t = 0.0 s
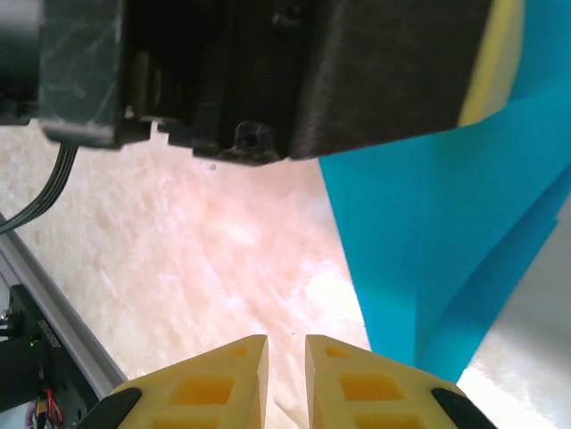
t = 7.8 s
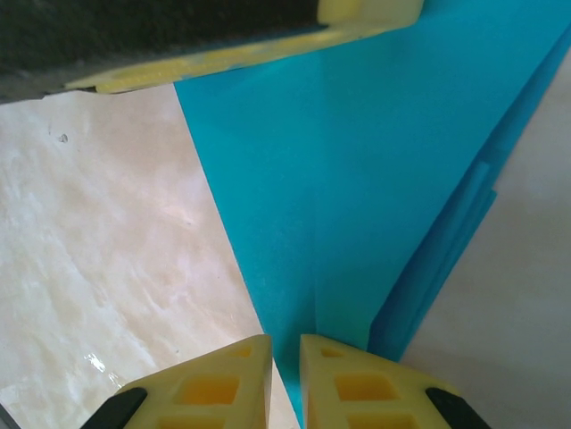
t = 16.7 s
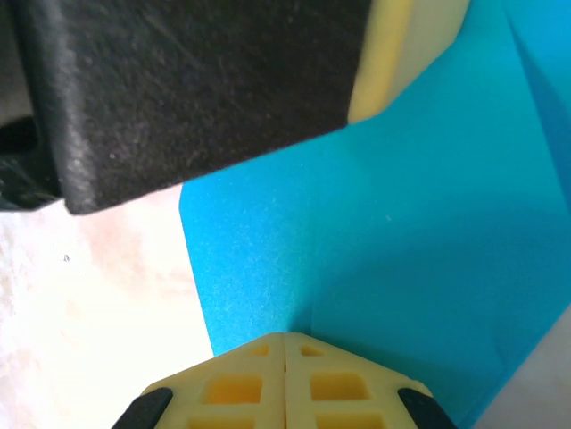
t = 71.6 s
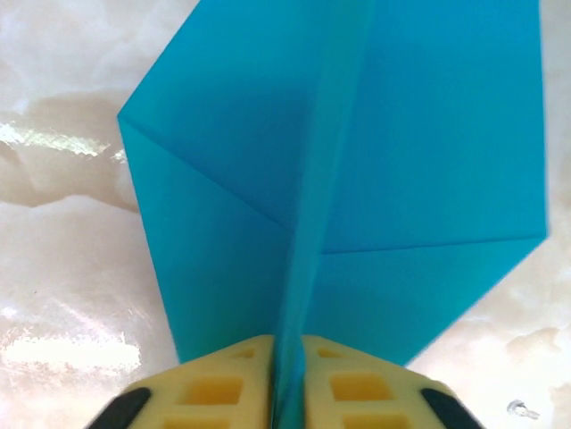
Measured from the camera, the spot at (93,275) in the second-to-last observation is 14.0 cm away.
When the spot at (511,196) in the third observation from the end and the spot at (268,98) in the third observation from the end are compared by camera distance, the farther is the spot at (268,98) in the third observation from the end.
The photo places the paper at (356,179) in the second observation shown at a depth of 8.1 cm.
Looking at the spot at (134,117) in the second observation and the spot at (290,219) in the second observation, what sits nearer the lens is the spot at (290,219) in the second observation.
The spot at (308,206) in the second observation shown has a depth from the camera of 8.9 cm.
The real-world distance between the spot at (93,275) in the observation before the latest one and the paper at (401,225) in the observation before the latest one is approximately 12.3 cm.
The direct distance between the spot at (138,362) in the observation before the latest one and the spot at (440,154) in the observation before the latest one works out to 12.5 cm.
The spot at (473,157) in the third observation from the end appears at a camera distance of 6.9 cm.
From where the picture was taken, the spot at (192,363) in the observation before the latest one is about 11.6 cm away.
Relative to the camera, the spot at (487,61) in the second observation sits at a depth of 6.5 cm.
